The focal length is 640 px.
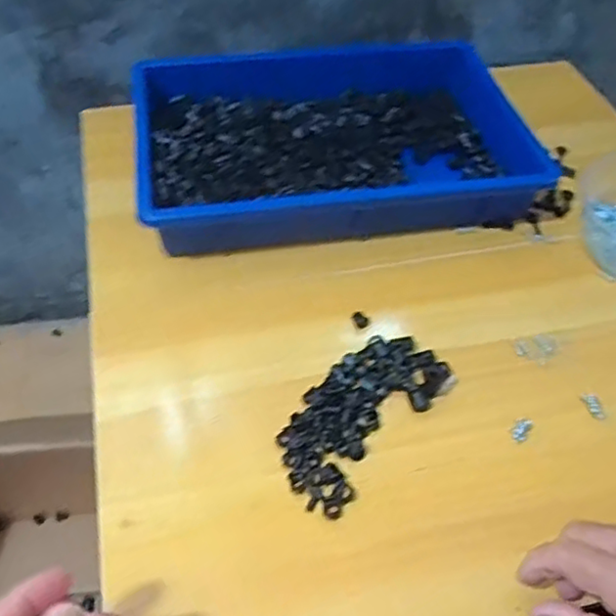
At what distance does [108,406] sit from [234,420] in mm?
92

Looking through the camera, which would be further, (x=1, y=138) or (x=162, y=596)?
(x=1, y=138)

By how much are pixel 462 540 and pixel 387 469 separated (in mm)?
65

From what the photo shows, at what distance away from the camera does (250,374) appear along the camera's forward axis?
475 millimetres

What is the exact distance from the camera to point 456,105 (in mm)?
685

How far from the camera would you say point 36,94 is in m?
0.848

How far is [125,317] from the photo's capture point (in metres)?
0.516

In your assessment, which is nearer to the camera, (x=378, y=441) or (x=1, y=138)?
(x=378, y=441)

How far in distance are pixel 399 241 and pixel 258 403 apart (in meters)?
0.217

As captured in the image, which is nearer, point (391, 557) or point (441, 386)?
point (391, 557)

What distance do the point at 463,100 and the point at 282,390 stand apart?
0.397 metres

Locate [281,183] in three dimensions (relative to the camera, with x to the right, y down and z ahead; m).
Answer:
(-0.024, -0.112, 0.574)

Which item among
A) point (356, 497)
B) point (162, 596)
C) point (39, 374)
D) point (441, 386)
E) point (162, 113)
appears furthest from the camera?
point (39, 374)

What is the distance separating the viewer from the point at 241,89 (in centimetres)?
71.2

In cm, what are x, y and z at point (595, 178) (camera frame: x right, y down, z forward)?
(31.8, -14.3, 70.5)

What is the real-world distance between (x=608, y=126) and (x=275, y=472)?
59.5cm

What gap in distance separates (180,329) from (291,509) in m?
0.182

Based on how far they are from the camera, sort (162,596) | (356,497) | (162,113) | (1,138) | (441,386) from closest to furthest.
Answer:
(162,596) → (356,497) → (441,386) → (162,113) → (1,138)

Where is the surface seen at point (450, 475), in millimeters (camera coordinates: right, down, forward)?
(98, 116, 440)

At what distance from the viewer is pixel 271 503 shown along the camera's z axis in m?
0.413

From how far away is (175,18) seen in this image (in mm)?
801

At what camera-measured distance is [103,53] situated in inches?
31.98

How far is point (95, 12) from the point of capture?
30.76 inches
